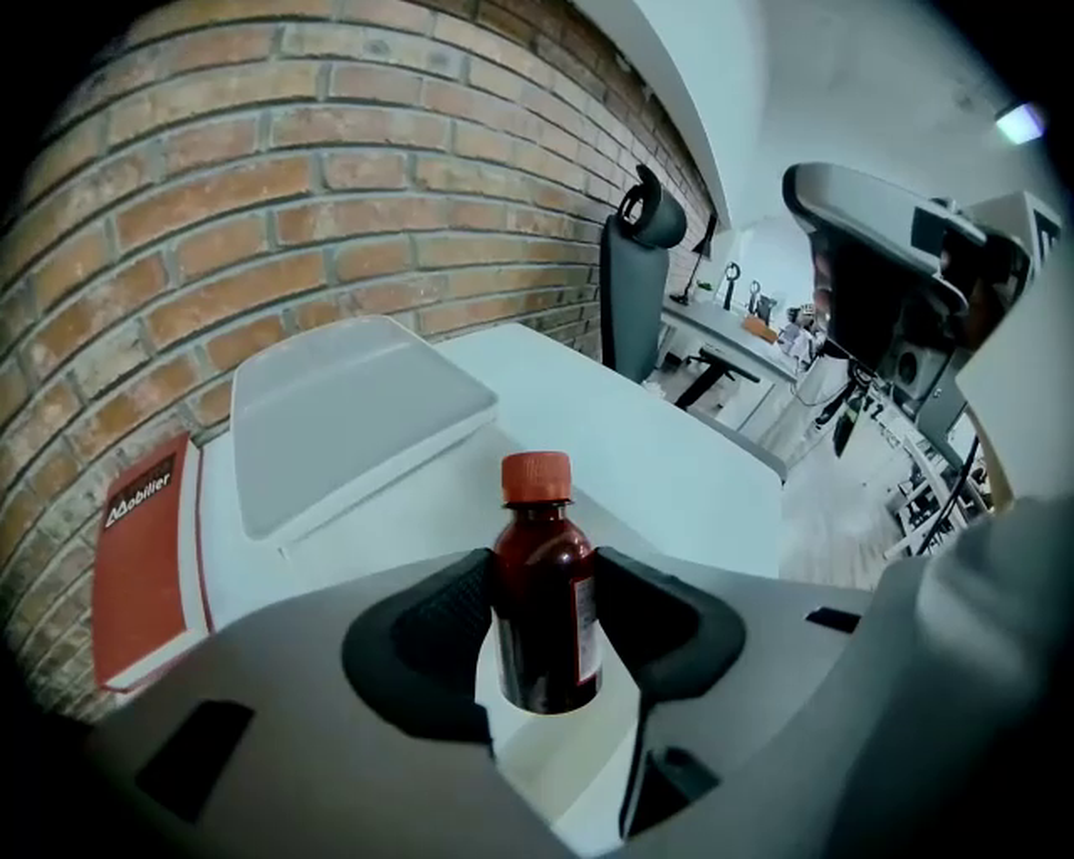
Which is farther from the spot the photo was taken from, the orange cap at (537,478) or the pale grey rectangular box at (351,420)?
the pale grey rectangular box

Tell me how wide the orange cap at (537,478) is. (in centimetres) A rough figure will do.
2 centimetres

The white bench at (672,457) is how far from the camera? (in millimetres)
299 millimetres

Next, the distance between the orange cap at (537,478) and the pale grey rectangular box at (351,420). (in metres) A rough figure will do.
0.15 metres

